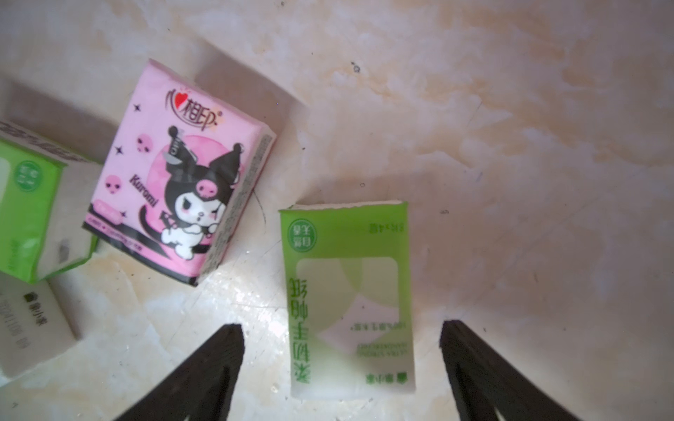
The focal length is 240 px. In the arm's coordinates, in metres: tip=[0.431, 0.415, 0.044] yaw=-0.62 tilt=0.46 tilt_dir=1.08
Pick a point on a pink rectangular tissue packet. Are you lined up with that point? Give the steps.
Pink rectangular tissue packet: at (175, 175)
Spot straight below the gripper: (339, 343)
Gap right in the picture ≈ -0.064 m
Gap up in the picture ≈ 0.062 m
Picture right, in the arm's axes = (cos(yaw), sin(yaw)) = (cos(-0.62), sin(-0.62)) = (0.814, -0.581)
Picture up, in the arm's axes = (-sin(yaw), cos(yaw)) = (0.581, 0.814)
Move = gap right × picture right + gap up × picture up = -0.064 × (0.814, -0.581) + 0.062 × (0.581, 0.814) = (-0.016, 0.088) m
New position = tip + move = (0.431, 0.415) + (-0.016, 0.088) = (0.415, 0.503) m
Distance to move = √((-0.016)² + 0.088²) = 0.089 m
Lined up (within 0.02 m)? 0.089 ≥ 0.02, so no
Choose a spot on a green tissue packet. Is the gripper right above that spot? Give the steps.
Green tissue packet: at (350, 277)
Spot straight below the gripper: (339, 343)
Gap right in the picture ≈ 0.005 m
Gap up in the picture ≈ 0.026 m
Picture right, in the arm's axes = (cos(yaw), sin(yaw)) = (cos(-0.62), sin(-0.62)) = (0.814, -0.581)
Picture up, in the arm's axes = (-sin(yaw), cos(yaw)) = (0.581, 0.814)
Move = gap right × picture right + gap up × picture up = 0.005 × (0.814, -0.581) + 0.026 × (0.581, 0.814) = (0.019, 0.018) m
New position = tip + move = (0.431, 0.415) + (0.019, 0.018) = (0.450, 0.433) m
Distance to move = √(0.019² + 0.018²) = 0.026 m
Lined up (within 0.02 m)? 0.026 ≥ 0.02, so no
